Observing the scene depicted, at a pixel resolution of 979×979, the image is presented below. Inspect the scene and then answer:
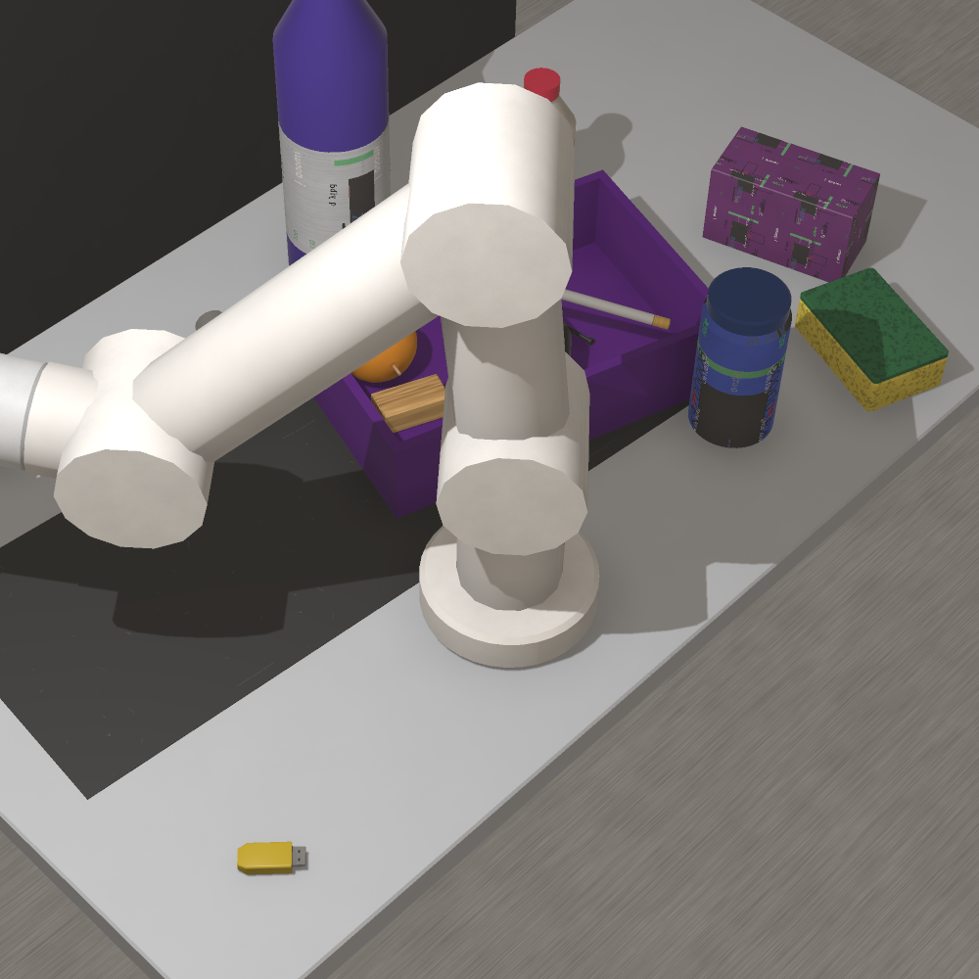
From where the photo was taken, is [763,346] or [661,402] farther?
[661,402]

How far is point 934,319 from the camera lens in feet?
5.771

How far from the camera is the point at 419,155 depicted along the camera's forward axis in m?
1.258

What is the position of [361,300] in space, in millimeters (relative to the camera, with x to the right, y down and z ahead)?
(-77, -115, 1275)

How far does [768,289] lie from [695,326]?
8.4 cm

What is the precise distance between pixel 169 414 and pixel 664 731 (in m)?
0.988

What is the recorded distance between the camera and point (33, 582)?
61.33 inches

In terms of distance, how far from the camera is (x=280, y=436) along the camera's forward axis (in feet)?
5.439

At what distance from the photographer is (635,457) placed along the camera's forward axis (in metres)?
1.651

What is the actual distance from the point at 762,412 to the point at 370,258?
467mm

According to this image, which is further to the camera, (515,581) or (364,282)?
(515,581)

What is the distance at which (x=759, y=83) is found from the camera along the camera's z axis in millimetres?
1959

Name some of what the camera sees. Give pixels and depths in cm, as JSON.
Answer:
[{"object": "block", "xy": [411, 402], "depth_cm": 164.9}, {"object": "plug", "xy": [269, 858], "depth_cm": 139.9}]

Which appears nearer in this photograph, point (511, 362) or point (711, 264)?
point (511, 362)

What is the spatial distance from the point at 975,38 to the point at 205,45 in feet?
4.618

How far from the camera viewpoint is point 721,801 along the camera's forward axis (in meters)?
2.152

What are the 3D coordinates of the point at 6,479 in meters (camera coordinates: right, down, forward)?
(-0.373, -0.008, 1.624)

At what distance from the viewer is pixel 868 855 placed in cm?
211.4
